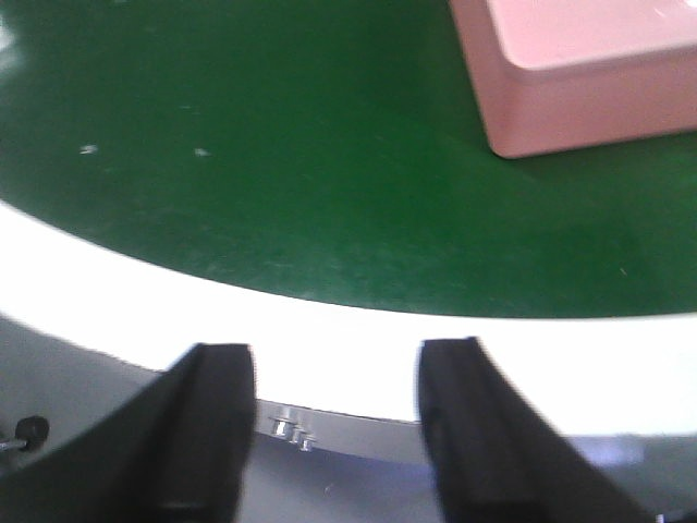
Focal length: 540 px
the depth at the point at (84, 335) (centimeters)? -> 30.4 centimeters, roughly.
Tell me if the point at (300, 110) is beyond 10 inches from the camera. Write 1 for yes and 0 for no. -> 1
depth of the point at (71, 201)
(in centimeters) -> Maybe 39.5 centimeters.
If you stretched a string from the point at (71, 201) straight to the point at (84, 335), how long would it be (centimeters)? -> Straight line: 13.1 centimeters.
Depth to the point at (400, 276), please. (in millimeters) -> About 339 millimeters.
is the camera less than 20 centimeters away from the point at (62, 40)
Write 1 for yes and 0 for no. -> 0
